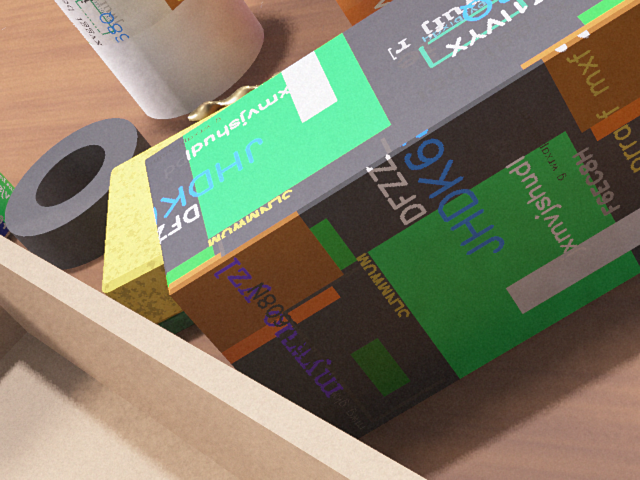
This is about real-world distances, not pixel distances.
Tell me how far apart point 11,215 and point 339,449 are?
0.941 feet

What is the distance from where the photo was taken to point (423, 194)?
294 millimetres

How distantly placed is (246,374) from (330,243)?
0.136 ft

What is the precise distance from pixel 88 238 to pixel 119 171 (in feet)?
0.112

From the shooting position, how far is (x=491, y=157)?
29.2 cm

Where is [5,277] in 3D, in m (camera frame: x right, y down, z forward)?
(-0.088, 0.010, 0.355)

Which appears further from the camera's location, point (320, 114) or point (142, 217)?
point (142, 217)

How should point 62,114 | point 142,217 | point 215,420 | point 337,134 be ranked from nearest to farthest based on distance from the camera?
point 215,420, point 337,134, point 142,217, point 62,114

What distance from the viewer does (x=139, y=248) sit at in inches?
15.65

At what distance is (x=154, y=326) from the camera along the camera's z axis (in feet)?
0.917

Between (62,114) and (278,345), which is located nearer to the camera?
(278,345)

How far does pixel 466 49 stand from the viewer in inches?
11.77

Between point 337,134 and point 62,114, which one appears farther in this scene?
point 62,114

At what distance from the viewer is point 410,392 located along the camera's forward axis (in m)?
0.327

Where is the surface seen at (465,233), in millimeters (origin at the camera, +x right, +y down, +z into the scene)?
(34, -2, 302)

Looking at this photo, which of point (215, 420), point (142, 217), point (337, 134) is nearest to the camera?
point (215, 420)

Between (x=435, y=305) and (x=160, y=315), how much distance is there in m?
0.118

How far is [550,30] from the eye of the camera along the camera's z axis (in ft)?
0.940

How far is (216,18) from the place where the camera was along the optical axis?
0.492m

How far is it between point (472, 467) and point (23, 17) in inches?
17.77

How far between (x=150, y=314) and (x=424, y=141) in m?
0.145

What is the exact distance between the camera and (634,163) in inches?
11.86

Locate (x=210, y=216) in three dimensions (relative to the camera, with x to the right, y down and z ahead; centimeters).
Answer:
(-2.6, -0.6, 30.7)
